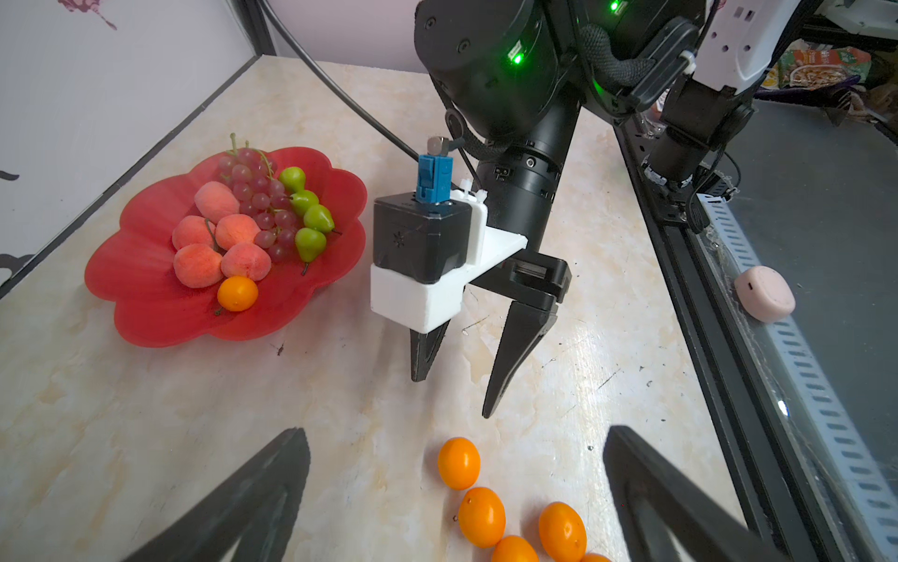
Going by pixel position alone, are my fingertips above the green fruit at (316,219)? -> No
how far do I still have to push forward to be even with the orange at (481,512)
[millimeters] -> ~62mm
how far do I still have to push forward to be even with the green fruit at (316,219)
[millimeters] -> ~283mm
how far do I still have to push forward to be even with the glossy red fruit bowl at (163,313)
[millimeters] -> ~178mm
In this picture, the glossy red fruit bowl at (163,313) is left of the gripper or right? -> Left
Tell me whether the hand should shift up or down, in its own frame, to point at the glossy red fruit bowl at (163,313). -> Down
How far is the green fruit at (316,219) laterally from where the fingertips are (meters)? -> 0.153m left
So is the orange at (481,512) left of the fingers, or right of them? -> Right
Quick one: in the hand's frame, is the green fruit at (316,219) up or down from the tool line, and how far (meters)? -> 0.028m down
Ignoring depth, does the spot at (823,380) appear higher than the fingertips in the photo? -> Yes
